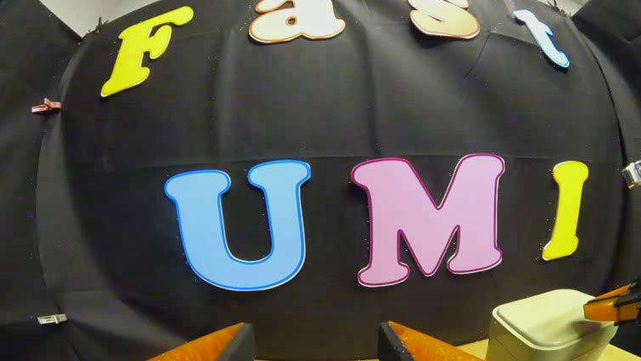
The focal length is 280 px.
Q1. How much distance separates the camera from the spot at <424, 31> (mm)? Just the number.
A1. 530

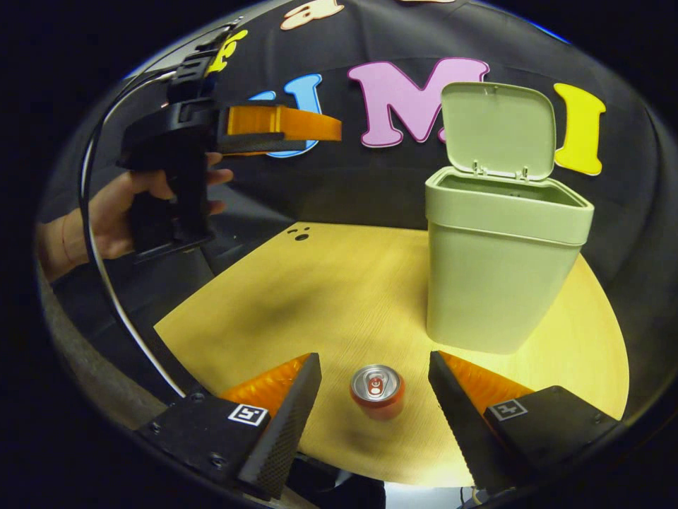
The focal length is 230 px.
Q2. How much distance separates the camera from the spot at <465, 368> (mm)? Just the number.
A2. 102

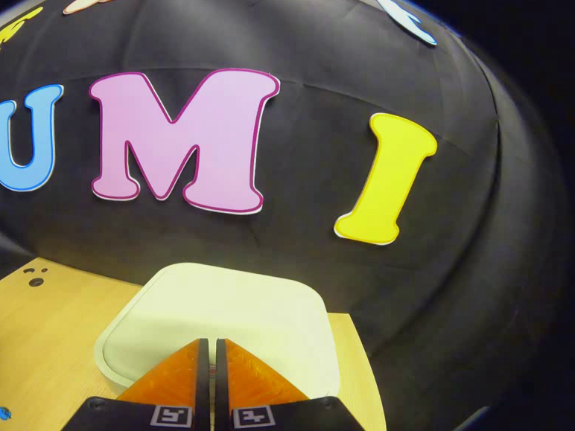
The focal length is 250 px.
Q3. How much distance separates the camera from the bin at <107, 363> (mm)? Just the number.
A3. 103

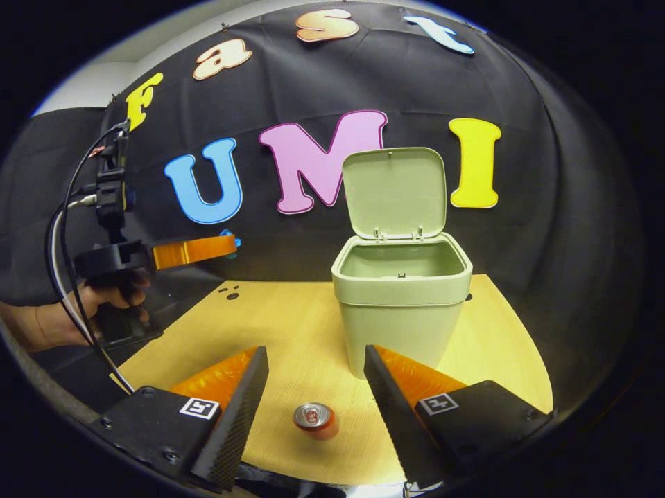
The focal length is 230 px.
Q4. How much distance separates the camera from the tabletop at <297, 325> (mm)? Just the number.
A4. 578

